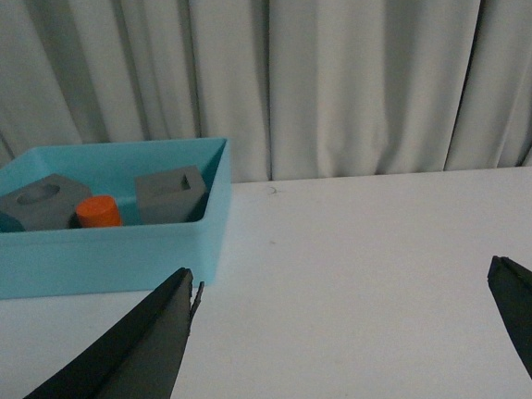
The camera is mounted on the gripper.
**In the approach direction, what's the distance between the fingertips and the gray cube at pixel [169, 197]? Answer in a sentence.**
It's 328 mm.

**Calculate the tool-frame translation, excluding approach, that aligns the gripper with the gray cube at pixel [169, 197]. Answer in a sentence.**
You'd move 173 mm to the left and 178 mm down.

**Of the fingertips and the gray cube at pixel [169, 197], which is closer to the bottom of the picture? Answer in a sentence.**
The fingertips are nearer the bottom of the picture than the gray cube at pixel [169, 197].

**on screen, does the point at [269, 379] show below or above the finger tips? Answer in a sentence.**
In the photo, the point at [269, 379] is below the finger tips.

